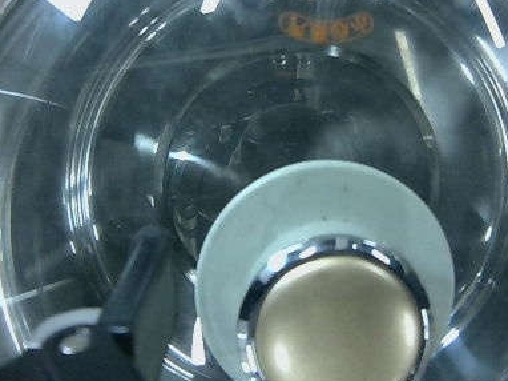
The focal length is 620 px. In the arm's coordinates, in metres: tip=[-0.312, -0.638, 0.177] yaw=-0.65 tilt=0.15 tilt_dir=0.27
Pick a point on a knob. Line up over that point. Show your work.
Knob: at (343, 328)
Spot straight below the gripper: (344, 260)
Offset right in the picture ≈ -0.004 m
Offset up in the picture ≈ -0.007 m
Picture right, in the arm's axes = (cos(yaw), sin(yaw)) = (cos(-0.65), sin(-0.65)) = (0.796, -0.605)
Picture up, in the arm's axes = (-sin(yaw), cos(yaw)) = (0.605, 0.796)
Move = offset right * picture right + offset up * picture up = -0.004 * (0.796, -0.605) + (-0.007) * (0.605, 0.796) = (-0.007, -0.003) m
New position = tip + move = (-0.312, -0.638) + (-0.007, -0.003) = (-0.319, -0.641) m
Length of the move = sqrt((-0.007)^2 + (-0.003)^2) = 0.008 m
Lined up before the move (within 0.02 m)? 0.008 < 0.02, so yes
